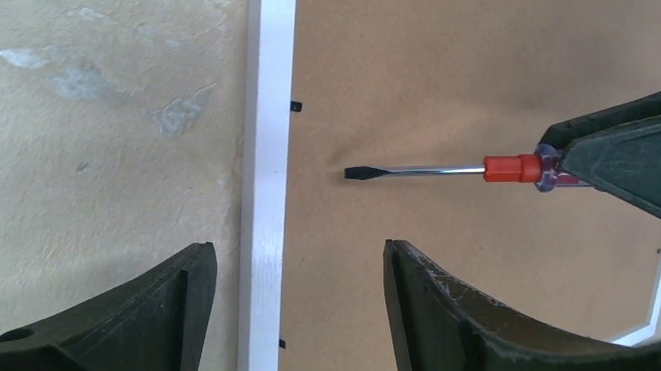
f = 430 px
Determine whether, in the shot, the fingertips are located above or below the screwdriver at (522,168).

Below.

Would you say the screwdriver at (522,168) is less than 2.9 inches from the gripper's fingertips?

No.

